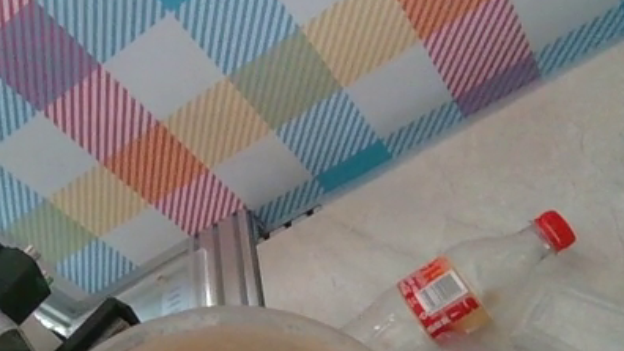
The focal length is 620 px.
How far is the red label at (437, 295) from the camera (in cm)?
46.7
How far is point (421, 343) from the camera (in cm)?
46.3
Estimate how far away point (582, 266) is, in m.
0.463
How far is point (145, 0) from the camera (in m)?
0.558
